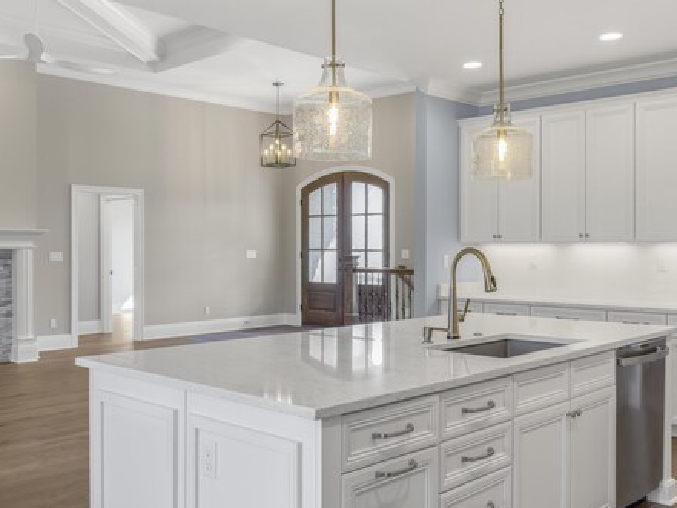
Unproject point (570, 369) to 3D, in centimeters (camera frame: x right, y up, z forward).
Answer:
(98, -49, 299)

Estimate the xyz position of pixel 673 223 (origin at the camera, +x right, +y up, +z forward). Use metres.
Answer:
(2.54, 0.23, 5.38)

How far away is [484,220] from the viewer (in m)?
6.49

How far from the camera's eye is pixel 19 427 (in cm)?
484

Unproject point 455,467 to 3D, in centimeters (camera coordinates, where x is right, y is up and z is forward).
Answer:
(39, -71, 234)

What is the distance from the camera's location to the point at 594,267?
6047 mm

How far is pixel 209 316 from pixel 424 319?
19.8 ft

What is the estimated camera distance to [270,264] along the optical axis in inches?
409

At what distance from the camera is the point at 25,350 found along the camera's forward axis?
24.4 ft

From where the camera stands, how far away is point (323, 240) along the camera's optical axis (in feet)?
32.9

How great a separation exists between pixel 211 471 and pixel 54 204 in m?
6.68

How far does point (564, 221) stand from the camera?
597 cm

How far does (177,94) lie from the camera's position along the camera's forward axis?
9067 millimetres

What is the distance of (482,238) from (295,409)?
489 cm

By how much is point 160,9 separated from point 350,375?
309 cm

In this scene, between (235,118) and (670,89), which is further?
(235,118)

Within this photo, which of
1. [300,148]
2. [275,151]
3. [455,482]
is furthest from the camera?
[275,151]

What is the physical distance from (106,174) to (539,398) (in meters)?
6.89

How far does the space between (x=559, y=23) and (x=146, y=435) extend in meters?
3.87

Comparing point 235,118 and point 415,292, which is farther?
point 235,118

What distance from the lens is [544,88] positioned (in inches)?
249

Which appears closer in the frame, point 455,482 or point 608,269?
point 455,482

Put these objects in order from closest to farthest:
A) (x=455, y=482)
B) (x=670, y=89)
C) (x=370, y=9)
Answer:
(x=455, y=482) < (x=370, y=9) < (x=670, y=89)
